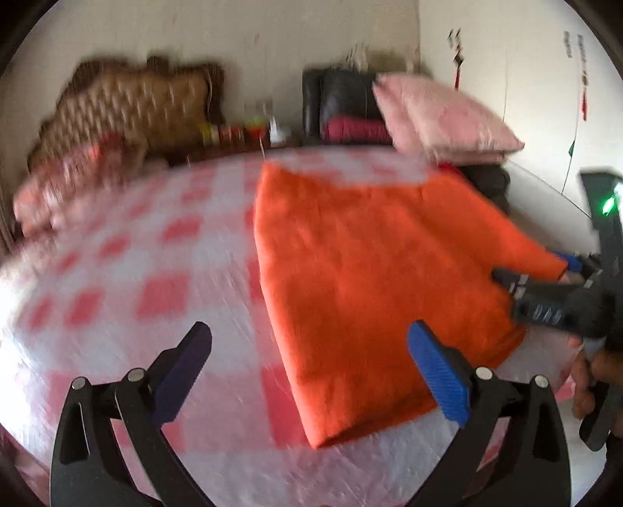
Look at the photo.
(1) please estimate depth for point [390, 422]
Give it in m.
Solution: I'd say 0.099 m.
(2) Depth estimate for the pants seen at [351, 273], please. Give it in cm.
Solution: 16.8 cm or so.
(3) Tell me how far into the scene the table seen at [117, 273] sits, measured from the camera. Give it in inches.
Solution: 7.6 in.
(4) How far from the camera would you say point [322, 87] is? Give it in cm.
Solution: Roughly 103.2 cm.
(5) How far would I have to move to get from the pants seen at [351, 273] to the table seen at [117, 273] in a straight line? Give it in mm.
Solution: It's about 236 mm.
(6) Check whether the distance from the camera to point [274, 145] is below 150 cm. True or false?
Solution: True.
